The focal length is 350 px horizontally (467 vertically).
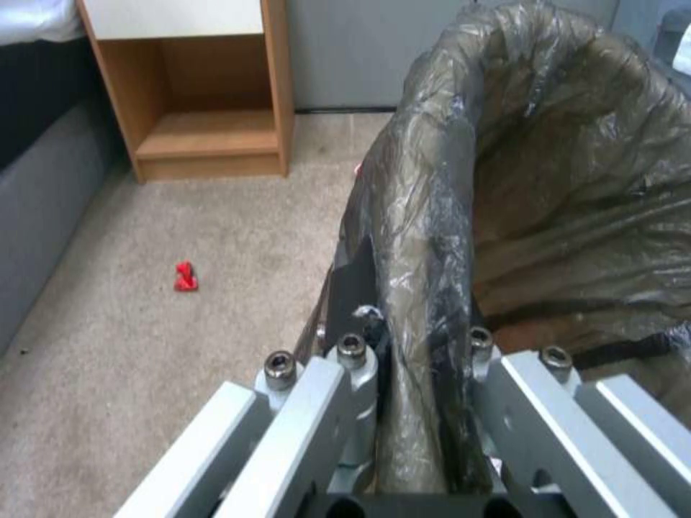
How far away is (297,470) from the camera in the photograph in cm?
6.7

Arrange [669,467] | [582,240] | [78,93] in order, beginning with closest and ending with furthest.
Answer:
[669,467] < [582,240] < [78,93]

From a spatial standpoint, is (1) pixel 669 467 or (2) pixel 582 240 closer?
(1) pixel 669 467

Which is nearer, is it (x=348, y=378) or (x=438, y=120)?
(x=348, y=378)

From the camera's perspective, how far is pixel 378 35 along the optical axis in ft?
3.430

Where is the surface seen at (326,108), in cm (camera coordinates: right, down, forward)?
(-6.4, -37.7, 115.0)

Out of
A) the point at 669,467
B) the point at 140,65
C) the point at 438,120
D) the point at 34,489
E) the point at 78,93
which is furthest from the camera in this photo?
the point at 140,65

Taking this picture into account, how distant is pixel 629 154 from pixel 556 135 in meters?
0.040

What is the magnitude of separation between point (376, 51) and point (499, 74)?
1013 mm

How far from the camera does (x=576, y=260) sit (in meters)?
0.224

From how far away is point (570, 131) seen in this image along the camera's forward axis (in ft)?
0.607

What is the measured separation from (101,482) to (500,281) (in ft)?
1.724

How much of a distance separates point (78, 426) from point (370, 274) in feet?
1.896

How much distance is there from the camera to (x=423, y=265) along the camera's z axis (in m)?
0.105

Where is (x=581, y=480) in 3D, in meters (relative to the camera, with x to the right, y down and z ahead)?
(0.042, 0.029, 0.063)

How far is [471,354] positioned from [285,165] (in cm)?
85.8

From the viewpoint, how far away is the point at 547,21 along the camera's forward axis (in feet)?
0.467

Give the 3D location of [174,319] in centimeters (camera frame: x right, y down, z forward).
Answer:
(-30.9, 7.7, 63.4)

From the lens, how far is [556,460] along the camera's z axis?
0.069 metres

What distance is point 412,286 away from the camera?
104 mm

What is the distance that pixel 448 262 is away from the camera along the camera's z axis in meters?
0.106

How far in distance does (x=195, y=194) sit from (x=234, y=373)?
0.448m

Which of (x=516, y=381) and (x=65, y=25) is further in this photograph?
(x=65, y=25)
